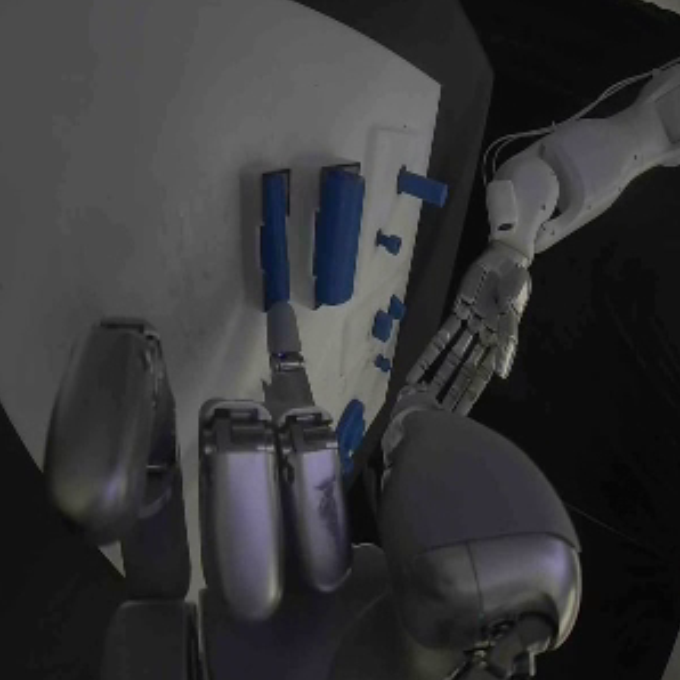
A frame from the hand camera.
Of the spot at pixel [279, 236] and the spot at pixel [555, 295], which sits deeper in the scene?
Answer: spot at pixel [555, 295]
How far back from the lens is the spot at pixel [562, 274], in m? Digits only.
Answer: 0.775
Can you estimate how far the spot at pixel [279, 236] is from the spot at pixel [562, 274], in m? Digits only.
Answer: 0.951
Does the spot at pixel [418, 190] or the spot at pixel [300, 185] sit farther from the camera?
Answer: spot at pixel [418, 190]
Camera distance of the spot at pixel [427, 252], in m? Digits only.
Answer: 0.456
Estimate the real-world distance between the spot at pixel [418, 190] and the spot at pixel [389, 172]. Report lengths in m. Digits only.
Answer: 0.029
